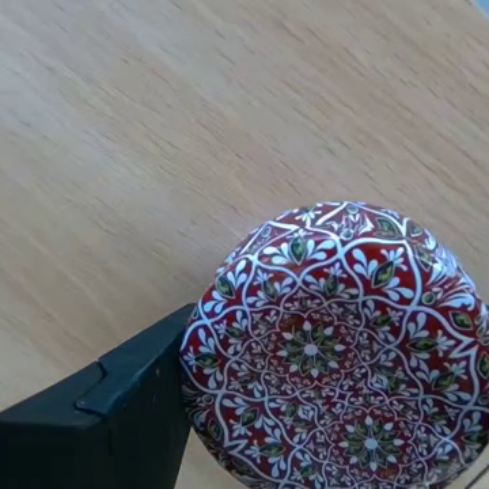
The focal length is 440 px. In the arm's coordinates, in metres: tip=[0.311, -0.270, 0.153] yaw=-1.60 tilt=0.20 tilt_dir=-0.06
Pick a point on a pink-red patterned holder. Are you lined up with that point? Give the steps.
Pink-red patterned holder: at (342, 345)
Spot straight below the gripper: (342, 321)
Gap right in the image ≈ -0.002 m
Gap up in the image ≈ 0.006 m, ignoring height (the point only appears below the landing spot because of the viewpoint)
Image right, in the arm's axes = (cos(yaw), sin(yaw)) = (cos(-1.60), sin(-1.60)) = (-0.029, -1.000)
Image up, in the arm's axes = (-sin(yaw), cos(yaw)) = (1.000, -0.029)
Move = gap right * image right + gap up * image up = -0.002 * (-0.029, -1.000) + 0.006 * (1.000, -0.029) = (0.006, 0.002) m
Target = tip + move = (0.311, -0.270) + (0.006, 0.002) = (0.317, -0.268) m
Length of the move = sqrt(0.006^2 + 0.002^2) = 0.006 m
Lined up (within 0.02 m)? 0.006 < 0.02, so yes
